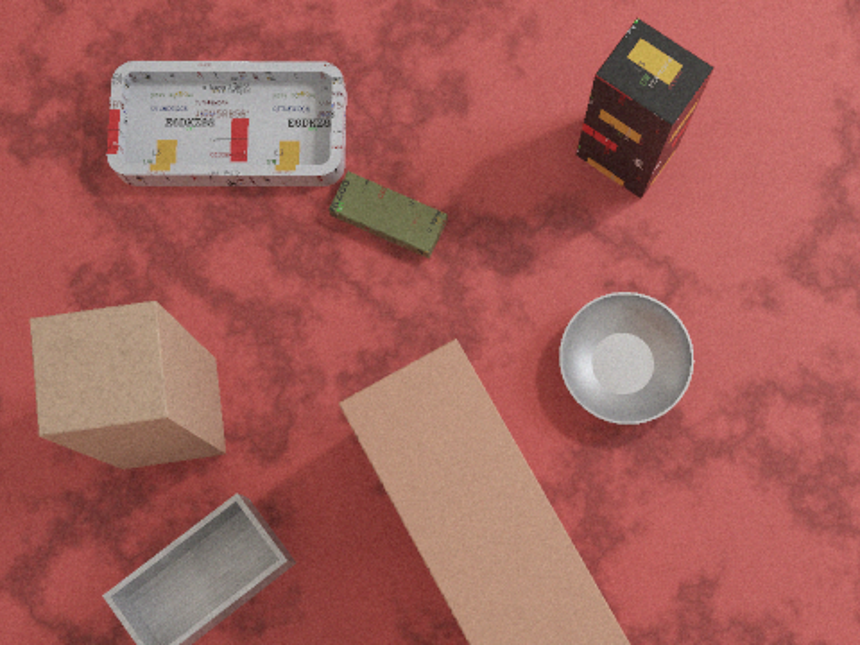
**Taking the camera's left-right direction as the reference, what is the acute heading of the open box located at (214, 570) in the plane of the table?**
38 degrees

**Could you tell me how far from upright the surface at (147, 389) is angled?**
90 degrees

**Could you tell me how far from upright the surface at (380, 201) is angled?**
90 degrees

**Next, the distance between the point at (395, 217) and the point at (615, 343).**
15.7 centimeters

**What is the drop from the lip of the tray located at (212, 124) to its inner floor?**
1.5 centimeters

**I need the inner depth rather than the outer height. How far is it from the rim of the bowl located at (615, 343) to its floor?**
2.0 centimeters

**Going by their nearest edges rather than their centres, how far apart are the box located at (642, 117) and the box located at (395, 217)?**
9.2 centimeters

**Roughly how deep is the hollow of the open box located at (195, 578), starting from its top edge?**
3.9 centimeters

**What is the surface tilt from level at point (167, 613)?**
0 degrees

